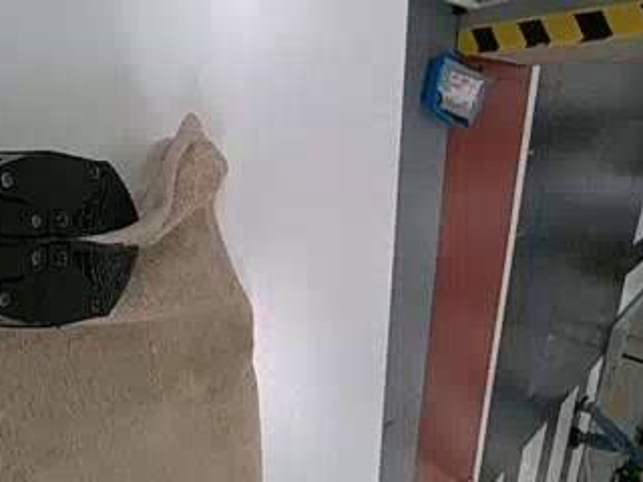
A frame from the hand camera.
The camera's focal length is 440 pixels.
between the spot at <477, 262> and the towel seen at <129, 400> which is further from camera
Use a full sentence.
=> For the spot at <477, 262> versus the towel seen at <129, 400>, the deeper object is the spot at <477, 262>.
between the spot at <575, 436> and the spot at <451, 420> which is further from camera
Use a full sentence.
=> For the spot at <575, 436> versus the spot at <451, 420>, the deeper object is the spot at <575, 436>.
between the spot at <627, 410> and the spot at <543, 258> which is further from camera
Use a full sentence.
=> For the spot at <627, 410> versus the spot at <543, 258>, the deeper object is the spot at <627, 410>.
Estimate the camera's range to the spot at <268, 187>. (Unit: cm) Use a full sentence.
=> Along the camera's viewing axis, the spot at <268, 187> is 30cm out.
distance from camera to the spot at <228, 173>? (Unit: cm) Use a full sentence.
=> The estimated depth of the spot at <228, 173> from the camera is 28cm.
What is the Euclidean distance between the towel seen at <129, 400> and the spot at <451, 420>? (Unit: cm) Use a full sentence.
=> Measured point to point, the towel seen at <129, 400> and the spot at <451, 420> are 285cm apart.
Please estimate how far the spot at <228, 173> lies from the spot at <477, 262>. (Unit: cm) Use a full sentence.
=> The spot at <477, 262> lies at a distance from the spot at <228, 173> of about 246cm.
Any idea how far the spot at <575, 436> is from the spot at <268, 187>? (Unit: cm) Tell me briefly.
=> Straight-line distance, the spot at <575, 436> to the spot at <268, 187>: 631cm.
